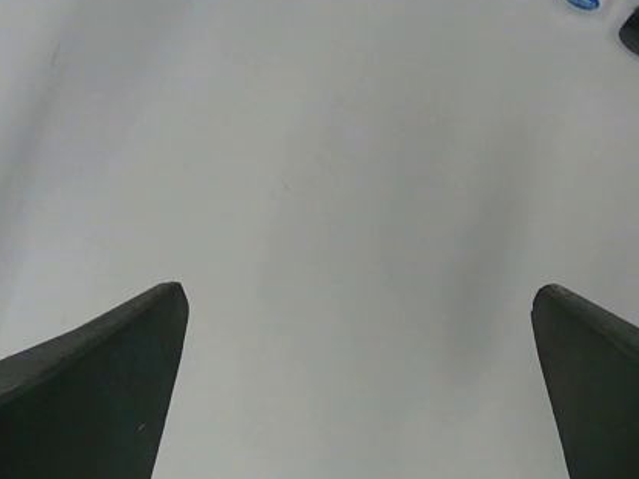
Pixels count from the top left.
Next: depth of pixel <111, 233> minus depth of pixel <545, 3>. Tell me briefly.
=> Pixel <111, 233> sits deeper in the scene than pixel <545, 3>, by 0.093 meters.
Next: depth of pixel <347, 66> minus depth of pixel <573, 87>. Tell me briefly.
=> Pixel <347, 66> sits deeper in the scene than pixel <573, 87>, by 0.061 meters.
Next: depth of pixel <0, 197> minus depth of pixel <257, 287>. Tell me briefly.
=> Pixel <0, 197> sits deeper in the scene than pixel <257, 287>, by 0.100 meters.
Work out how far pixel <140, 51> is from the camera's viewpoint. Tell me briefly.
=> The depth of pixel <140, 51> is 0.530 meters.
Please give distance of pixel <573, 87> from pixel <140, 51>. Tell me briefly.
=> As the crow flies, pixel <573, 87> to pixel <140, 51> is 0.359 meters.
